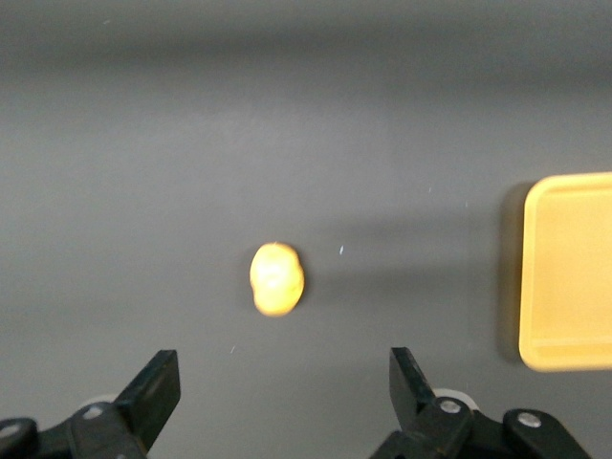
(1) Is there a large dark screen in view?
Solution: no
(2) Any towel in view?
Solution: no
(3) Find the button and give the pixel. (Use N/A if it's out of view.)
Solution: N/A
